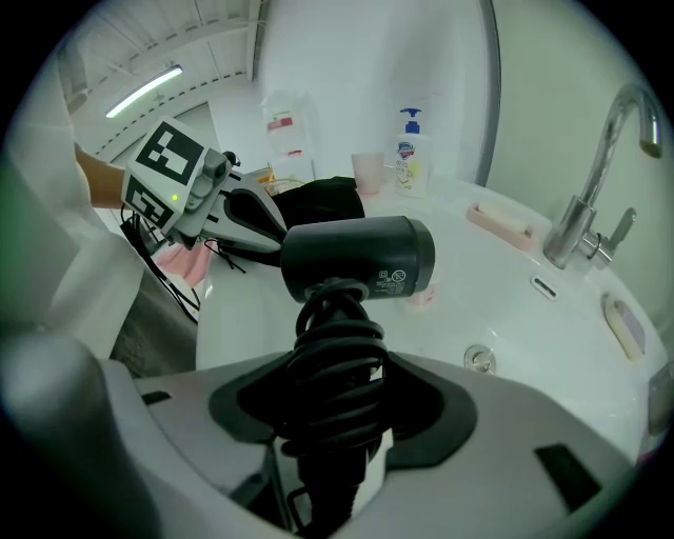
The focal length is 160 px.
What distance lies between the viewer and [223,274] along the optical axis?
183 millimetres

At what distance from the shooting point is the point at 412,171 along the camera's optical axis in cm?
29.9

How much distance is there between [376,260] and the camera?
0.114m

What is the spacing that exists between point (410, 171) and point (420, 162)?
30mm

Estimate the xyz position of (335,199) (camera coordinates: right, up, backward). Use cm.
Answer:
(-0.5, 16.2, -32.2)

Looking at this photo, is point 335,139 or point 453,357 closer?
point 453,357

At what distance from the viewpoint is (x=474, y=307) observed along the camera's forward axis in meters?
0.239

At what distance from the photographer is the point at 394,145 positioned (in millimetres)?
297

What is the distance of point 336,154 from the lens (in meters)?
0.702

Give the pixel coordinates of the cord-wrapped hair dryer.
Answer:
(358,259)

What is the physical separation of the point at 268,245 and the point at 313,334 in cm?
14.4

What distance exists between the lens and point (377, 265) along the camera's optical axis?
0.378 ft

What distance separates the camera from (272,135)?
85.7cm

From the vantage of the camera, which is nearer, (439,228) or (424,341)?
(424,341)

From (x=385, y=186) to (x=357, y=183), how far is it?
0.075 meters

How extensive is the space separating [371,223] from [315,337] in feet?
0.305

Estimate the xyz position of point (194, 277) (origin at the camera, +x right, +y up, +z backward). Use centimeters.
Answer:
(-110.4, -2.0, -97.9)

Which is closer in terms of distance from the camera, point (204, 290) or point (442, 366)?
point (442, 366)
